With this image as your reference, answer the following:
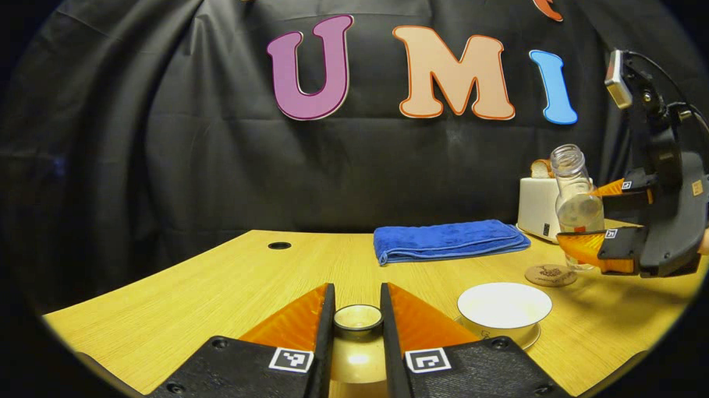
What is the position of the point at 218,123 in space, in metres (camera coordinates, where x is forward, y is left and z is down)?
(0.593, 0.384, -0.231)

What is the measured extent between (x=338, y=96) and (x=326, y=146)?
0.16 metres

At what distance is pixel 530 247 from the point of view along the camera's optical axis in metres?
0.43

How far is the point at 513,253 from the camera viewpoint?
0.42 m

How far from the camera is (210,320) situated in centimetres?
21.2

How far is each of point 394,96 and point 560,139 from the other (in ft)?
1.78

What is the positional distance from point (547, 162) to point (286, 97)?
0.70m

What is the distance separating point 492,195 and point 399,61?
49.1cm

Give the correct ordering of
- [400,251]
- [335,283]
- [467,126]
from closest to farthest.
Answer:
[335,283], [400,251], [467,126]

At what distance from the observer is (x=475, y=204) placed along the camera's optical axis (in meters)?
0.62

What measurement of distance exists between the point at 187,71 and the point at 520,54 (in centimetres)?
100.8

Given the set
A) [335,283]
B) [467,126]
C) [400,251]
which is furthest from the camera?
[467,126]

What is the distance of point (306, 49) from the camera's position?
1.851ft

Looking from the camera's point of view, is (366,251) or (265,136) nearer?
(366,251)

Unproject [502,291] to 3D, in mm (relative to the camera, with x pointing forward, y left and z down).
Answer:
(186, -134, 101)

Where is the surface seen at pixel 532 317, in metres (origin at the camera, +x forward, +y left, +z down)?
(0.133, -0.132, 0.107)

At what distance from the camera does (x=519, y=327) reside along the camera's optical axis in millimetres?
129

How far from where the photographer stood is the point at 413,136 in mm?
608

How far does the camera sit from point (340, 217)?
66.9 cm

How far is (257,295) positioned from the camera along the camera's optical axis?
0.29 m

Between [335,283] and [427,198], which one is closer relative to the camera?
[335,283]

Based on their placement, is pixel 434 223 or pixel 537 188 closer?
pixel 537 188

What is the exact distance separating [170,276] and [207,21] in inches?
32.66
